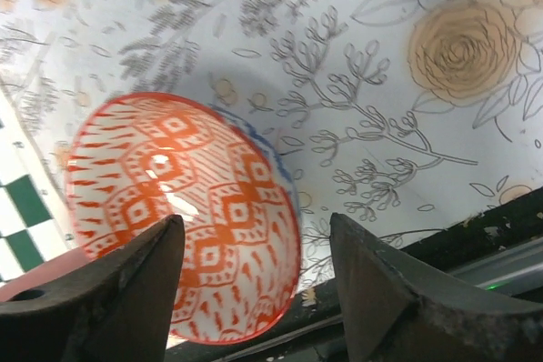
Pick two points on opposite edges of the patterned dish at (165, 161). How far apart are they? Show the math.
Actual size: about 11.4 cm
Edge pixels: (87, 121), (287, 306)
Apparent size = sqrt((287 - 87)^2 + (306 - 121)^2) = 272 px
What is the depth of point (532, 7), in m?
0.139
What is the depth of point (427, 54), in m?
0.158
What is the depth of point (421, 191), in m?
0.177
